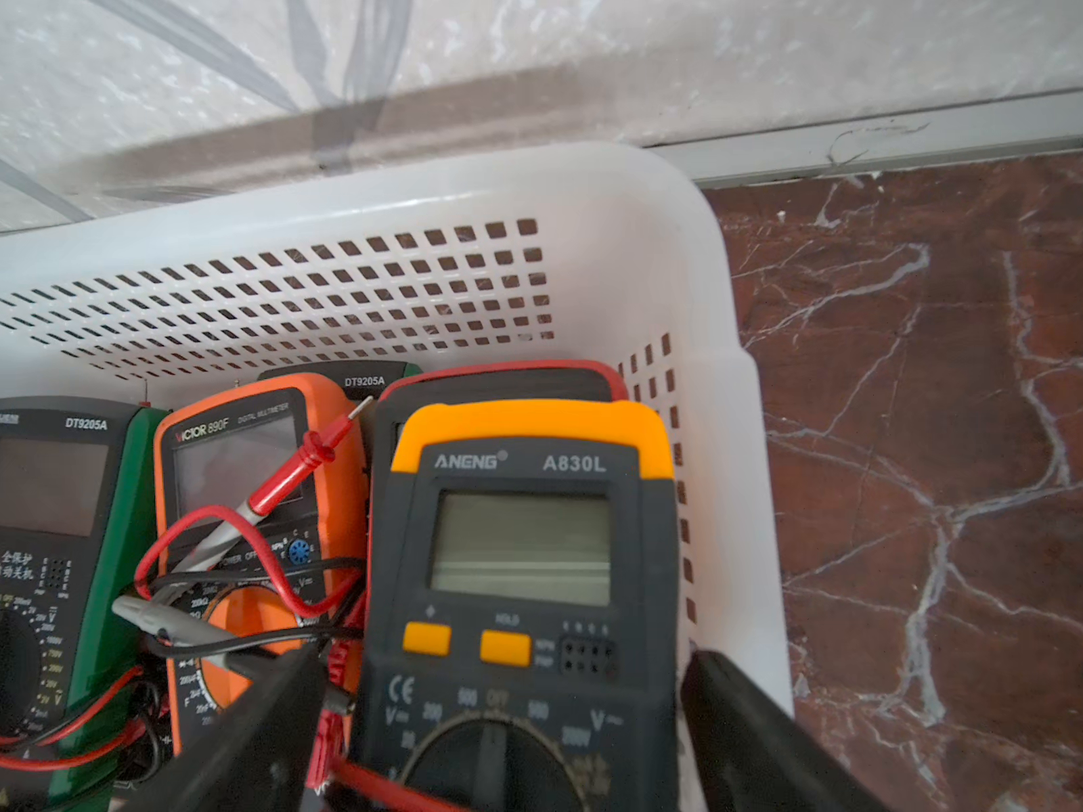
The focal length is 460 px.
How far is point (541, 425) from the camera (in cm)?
11.1
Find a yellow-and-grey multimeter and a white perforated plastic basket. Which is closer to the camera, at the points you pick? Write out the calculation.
Yellow-and-grey multimeter: at (524, 547), depth ≈ 10.2 cm
White perforated plastic basket: at (356, 212), depth ≈ 14.8 cm
Depths: 10.2 < 14.8
Closer to the camera: yellow-and-grey multimeter
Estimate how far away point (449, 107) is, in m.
0.231
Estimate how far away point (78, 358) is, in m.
0.236
